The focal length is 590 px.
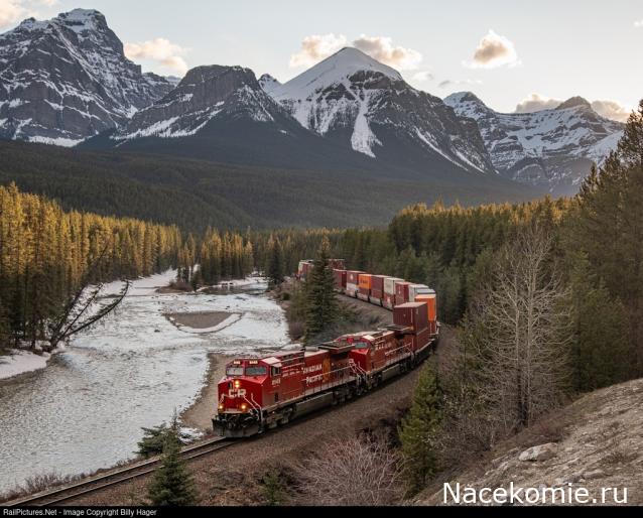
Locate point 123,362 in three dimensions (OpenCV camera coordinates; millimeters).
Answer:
(-19142, 9985, 57375)

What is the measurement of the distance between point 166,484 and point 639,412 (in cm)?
1542

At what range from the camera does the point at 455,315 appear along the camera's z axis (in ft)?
247

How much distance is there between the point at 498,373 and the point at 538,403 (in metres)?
3.37

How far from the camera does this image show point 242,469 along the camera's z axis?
25.8 meters

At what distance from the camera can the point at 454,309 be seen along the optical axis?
7544 centimetres

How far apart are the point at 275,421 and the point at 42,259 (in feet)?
147

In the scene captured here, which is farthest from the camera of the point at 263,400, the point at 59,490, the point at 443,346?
the point at 443,346

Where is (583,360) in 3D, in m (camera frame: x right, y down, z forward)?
(13.30, 5.15, 30.19)

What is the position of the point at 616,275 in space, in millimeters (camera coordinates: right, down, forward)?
(19042, 1074, 38344)

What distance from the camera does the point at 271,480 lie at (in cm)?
2253

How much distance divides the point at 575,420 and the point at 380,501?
730 cm

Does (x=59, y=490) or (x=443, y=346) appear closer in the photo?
(x=59, y=490)

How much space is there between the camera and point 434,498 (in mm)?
17438

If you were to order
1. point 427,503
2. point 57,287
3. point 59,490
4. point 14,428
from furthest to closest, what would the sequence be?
point 57,287
point 14,428
point 59,490
point 427,503

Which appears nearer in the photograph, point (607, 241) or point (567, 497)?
point (567, 497)

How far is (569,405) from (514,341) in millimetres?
3555

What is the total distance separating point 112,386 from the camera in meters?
47.7

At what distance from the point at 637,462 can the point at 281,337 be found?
6146cm

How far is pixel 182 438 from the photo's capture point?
109 ft

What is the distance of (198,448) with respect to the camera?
1126 inches

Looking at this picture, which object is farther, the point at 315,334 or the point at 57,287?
the point at 57,287

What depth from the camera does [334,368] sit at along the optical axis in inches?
1442
